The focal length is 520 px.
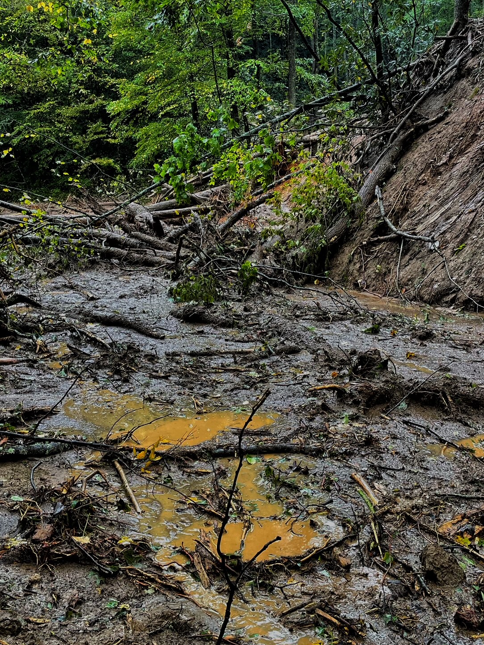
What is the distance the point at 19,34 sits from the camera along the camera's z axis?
24.0 m

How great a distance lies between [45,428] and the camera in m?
3.89

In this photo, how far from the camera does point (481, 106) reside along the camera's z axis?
887 centimetres

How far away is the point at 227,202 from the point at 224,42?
672 centimetres

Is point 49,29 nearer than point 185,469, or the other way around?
point 185,469

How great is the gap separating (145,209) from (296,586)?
10.8 m

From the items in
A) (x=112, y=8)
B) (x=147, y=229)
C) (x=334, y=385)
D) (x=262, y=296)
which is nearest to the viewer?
(x=334, y=385)

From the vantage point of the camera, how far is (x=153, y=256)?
34.7ft

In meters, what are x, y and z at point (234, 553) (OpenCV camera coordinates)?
(-0.04, 1.11, 2.64)

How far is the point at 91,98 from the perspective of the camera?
849 inches

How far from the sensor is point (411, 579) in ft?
7.89

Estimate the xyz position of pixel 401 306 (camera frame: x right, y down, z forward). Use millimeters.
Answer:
(2423, -256, 7915)

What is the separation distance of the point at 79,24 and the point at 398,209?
19.5ft

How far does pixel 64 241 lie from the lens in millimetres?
7805

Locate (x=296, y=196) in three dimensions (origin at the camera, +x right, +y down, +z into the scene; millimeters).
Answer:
(972, -2252, 9178)

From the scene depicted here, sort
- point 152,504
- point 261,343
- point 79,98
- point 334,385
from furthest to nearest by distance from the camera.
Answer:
1. point 79,98
2. point 261,343
3. point 334,385
4. point 152,504

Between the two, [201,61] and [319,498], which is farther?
[201,61]

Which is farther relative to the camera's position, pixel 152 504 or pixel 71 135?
pixel 71 135

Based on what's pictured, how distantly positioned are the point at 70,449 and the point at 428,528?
7.38 ft

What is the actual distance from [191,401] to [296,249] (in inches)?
238

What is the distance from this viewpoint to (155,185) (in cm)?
536

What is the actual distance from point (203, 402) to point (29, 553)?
2.20 metres

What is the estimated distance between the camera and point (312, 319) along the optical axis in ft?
23.4
